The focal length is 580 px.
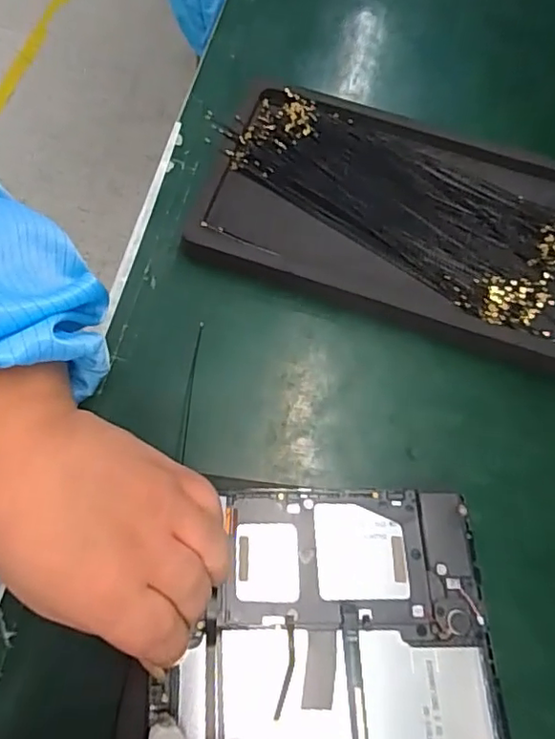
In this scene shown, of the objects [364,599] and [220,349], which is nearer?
[364,599]

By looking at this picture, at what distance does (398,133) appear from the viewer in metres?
0.417

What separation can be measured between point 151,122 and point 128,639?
1.481 m

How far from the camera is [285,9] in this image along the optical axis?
477 mm

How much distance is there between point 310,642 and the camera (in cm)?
27.8

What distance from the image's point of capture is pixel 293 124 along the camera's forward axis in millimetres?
407

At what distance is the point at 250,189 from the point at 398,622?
26.4 cm

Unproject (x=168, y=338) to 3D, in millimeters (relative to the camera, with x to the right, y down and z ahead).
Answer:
(-66, -20, 352)

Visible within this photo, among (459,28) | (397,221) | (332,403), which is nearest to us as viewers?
(332,403)

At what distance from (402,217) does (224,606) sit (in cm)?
25.9

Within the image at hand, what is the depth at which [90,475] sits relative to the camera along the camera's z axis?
0.230 meters

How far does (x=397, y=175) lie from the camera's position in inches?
15.83

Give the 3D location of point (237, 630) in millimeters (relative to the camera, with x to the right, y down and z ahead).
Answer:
(-19, 115, 276)

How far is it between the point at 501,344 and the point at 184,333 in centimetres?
18.8

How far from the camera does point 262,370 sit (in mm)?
349

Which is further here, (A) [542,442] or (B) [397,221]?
(B) [397,221]

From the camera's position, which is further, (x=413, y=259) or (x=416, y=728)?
(x=413, y=259)

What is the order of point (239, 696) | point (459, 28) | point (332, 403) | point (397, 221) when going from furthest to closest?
point (459, 28) → point (397, 221) → point (332, 403) → point (239, 696)

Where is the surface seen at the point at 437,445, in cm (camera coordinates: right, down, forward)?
(8.9, 4.1, 34.7)

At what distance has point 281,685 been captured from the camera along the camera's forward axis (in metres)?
0.271

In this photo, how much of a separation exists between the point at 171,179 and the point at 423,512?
0.886 ft

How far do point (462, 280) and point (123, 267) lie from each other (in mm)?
215

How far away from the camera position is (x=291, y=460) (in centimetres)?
33.1
